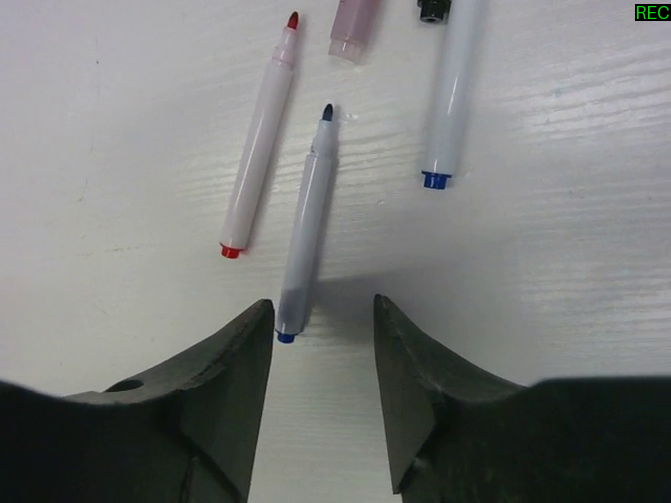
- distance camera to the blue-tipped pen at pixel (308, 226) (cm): 15
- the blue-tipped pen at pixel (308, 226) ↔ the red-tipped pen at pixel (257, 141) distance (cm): 4
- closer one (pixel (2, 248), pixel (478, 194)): pixel (478, 194)
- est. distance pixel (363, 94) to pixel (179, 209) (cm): 9
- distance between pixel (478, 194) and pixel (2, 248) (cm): 22
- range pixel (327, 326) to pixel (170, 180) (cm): 9
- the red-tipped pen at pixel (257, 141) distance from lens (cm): 15
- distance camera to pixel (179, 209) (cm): 17
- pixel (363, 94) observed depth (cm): 14
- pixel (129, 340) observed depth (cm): 19
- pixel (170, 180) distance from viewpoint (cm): 17
